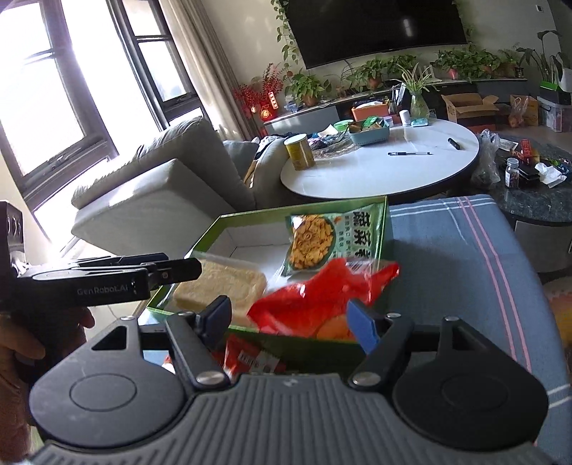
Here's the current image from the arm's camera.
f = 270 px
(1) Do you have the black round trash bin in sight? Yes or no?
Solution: No.
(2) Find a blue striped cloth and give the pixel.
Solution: column 447, row 258
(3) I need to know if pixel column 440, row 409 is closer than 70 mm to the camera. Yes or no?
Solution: Yes.
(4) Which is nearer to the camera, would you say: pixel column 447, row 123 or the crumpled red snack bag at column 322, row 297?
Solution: crumpled red snack bag at column 322, row 297
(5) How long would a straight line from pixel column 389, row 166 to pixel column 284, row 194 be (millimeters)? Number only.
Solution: 392
